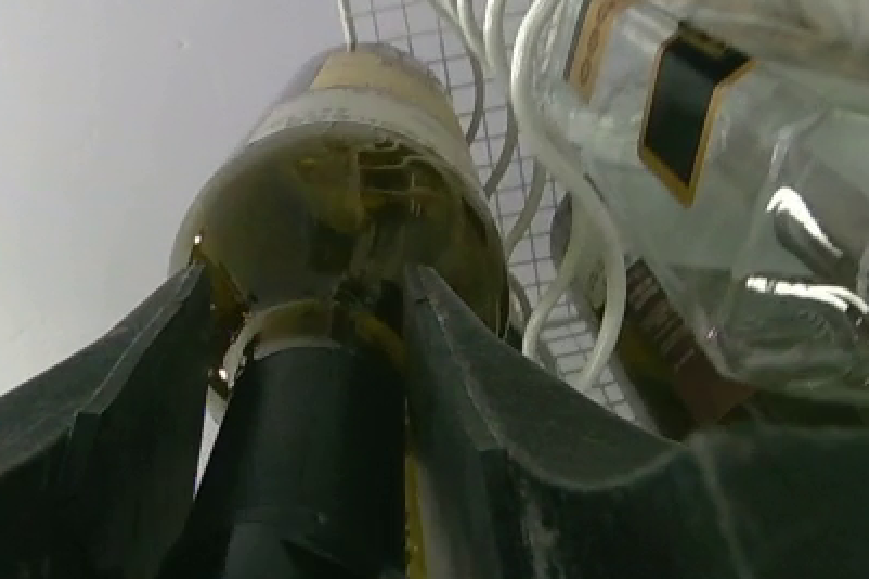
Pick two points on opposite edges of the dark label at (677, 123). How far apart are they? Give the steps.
Physical size ≈ 3.8 cm
Endpoints: (655, 174), (716, 37)
Size in pixels = √((716 - 655)² + (174 - 37)²) = 150 px
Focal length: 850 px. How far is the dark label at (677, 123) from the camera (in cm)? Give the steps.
Distance = focal length × physical size / size in pixels = 850 × 3.8 / 150 = 21.5 cm
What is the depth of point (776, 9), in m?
0.287
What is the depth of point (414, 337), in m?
0.128
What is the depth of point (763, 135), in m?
0.180
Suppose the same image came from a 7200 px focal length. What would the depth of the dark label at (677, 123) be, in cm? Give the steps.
Distance = focal length × physical size / size in pixels = 7200 × 3.8 / 150 = 182.4 cm
